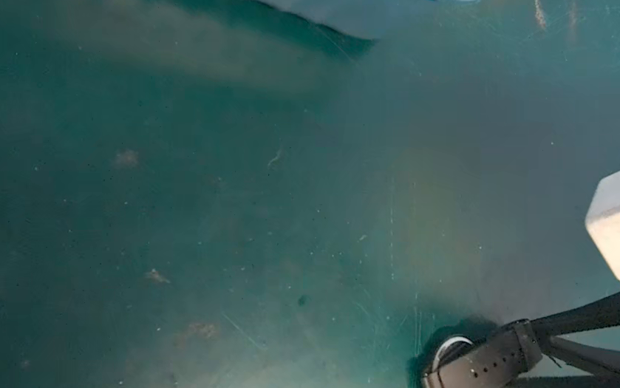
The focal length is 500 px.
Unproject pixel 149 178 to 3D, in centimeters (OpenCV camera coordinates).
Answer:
(-5.3, -0.5, 18.0)

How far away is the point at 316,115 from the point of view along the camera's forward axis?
8.63 inches

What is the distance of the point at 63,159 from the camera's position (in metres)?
0.169

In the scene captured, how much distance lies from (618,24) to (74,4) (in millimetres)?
413

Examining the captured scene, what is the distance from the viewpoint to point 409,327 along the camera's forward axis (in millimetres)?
227

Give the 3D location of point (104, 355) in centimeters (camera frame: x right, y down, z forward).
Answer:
(-6.2, 4.7, 16.5)

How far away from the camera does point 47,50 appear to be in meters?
0.171

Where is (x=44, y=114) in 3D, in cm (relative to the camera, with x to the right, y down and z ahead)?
(-8.1, -2.3, 16.8)

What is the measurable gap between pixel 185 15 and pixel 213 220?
7.4 cm

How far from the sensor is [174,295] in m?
0.178

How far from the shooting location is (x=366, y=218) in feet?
0.737

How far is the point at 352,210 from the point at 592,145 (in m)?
0.225

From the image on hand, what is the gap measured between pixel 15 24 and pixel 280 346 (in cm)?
13.4

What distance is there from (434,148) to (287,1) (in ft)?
0.338

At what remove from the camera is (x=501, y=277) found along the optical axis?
0.870ft

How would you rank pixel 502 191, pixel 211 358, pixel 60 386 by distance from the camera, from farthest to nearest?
pixel 502 191 → pixel 211 358 → pixel 60 386

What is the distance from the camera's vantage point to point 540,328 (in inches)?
9.30

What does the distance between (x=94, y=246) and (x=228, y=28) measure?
93 millimetres

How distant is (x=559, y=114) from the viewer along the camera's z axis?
12.64 inches

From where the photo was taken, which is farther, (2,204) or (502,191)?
(502,191)

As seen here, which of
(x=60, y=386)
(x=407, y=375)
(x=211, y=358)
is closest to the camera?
(x=60, y=386)

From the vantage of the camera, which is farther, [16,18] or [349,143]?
[349,143]
